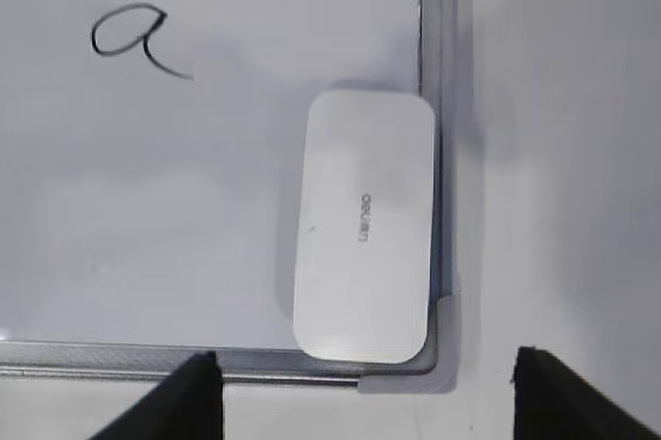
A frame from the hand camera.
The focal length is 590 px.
Query: Ignoring left-right and up-down, how far ahead of the fingers along the approach axis is the white eraser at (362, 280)?
Result: 137 millimetres
